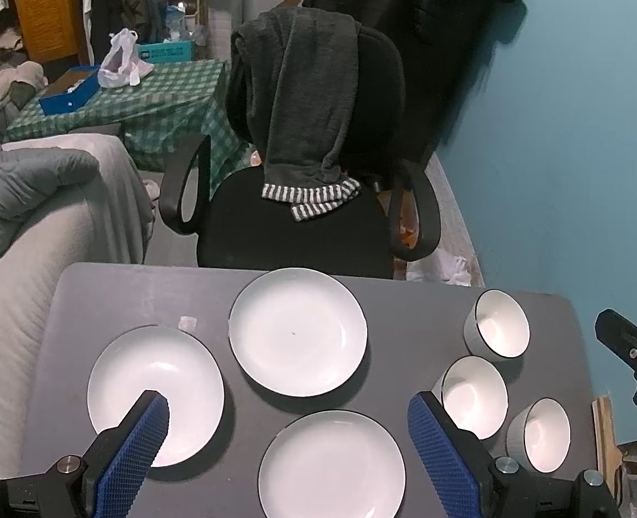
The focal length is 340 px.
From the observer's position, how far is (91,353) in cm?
35.0

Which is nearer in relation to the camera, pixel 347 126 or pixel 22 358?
pixel 22 358

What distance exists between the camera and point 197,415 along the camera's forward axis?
1.104 feet

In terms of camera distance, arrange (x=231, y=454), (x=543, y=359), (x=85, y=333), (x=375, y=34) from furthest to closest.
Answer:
(x=375, y=34) → (x=543, y=359) → (x=85, y=333) → (x=231, y=454)

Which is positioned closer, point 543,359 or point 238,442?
point 238,442

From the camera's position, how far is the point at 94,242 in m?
0.828

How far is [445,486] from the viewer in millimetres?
76

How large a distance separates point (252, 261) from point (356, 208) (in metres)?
0.307

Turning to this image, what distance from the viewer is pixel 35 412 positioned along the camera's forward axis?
0.286 meters

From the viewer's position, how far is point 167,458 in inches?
11.45

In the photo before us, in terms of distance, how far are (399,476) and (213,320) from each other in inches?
11.76

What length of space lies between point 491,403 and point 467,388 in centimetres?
4.3

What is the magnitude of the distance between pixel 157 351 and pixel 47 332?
17.9 cm

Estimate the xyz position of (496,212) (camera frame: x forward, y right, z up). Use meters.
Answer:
(0.837, 0.490, 0.138)

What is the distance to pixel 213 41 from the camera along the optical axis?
185.1 cm

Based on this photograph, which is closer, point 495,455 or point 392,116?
point 495,455

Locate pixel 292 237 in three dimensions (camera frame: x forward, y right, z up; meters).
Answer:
(0.779, -0.060, 0.050)

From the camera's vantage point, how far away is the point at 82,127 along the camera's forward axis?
1139mm

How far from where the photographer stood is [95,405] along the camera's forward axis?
0.300 meters

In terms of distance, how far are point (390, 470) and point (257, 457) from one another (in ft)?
0.504

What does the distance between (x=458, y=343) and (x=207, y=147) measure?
68.7 cm

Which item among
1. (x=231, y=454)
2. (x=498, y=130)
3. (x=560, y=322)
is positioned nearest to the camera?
(x=231, y=454)

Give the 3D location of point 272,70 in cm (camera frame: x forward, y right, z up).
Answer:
(70.0, -9.6, 44.2)
